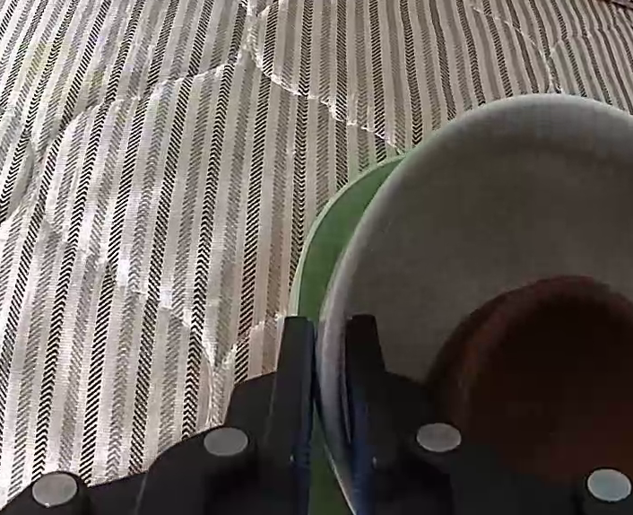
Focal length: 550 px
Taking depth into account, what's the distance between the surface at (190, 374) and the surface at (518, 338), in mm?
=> About 101 mm apart.
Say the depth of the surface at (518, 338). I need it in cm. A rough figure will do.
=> The camera is 12 cm from the surface at (518, 338).
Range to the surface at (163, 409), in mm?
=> I'd estimate 165 mm.
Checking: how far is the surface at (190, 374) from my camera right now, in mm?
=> Estimated at 171 mm.
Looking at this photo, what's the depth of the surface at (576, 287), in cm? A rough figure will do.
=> Approximately 12 cm.
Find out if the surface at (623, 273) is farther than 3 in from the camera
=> Yep
